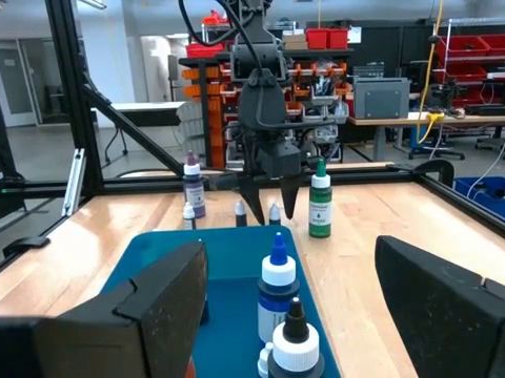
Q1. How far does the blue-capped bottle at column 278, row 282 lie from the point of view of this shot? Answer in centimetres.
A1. It's 26.8 cm away.

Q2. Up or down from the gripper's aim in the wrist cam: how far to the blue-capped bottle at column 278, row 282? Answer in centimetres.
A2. The blue-capped bottle at column 278, row 282 is 10.7 cm down.

